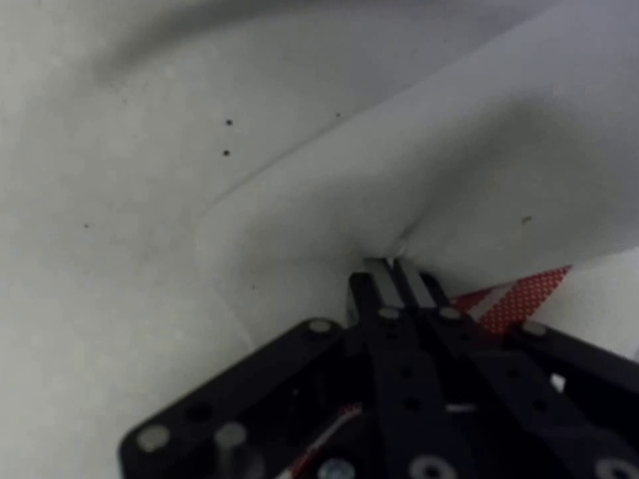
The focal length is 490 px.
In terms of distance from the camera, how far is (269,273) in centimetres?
17.1

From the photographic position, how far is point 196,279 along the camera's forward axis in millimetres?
171

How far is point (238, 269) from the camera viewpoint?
0.559 ft

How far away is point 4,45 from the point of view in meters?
0.16

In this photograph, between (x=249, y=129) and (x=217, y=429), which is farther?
(x=249, y=129)

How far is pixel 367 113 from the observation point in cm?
16.7

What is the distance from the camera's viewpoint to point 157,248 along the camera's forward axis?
16.9 cm

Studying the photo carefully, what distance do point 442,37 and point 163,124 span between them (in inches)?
3.95

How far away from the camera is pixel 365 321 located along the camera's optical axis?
0.13m

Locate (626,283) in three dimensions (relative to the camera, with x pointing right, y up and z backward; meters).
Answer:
(0.118, -0.017, -0.192)

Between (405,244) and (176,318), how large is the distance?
85mm

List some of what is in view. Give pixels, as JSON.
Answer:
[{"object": "cloth", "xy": [544, 159]}]

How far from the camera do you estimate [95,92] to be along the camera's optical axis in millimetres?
162

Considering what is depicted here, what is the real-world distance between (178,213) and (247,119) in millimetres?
40

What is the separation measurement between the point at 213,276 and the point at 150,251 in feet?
0.08

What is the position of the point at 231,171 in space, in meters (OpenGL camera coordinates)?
(-0.031, 0.023, -0.168)

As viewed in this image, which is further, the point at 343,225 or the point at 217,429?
the point at 343,225
